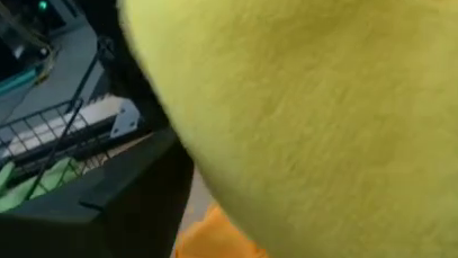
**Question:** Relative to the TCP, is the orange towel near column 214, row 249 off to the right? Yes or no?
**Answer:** no

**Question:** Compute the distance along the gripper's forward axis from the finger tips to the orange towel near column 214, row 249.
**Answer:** 7.4 inches

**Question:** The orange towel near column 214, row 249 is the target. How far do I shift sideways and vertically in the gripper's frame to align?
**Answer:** left: 2.6 inches, down: 9.1 inches

